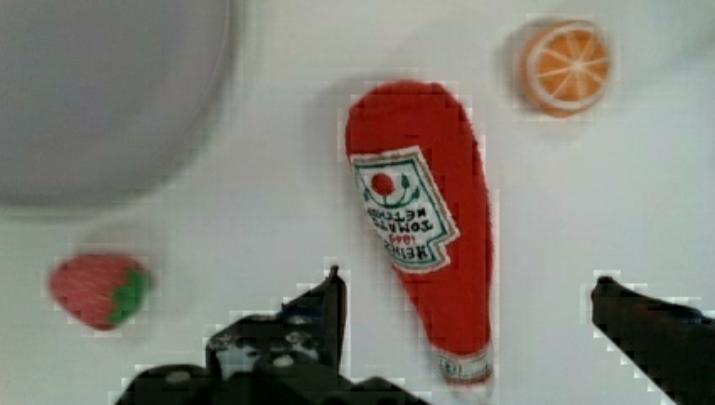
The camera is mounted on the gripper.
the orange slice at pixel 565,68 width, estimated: 4.8cm
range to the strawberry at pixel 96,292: 29.1cm
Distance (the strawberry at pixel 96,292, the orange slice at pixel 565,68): 28.4cm
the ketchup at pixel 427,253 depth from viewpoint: 27.7cm
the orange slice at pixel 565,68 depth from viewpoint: 27.9cm
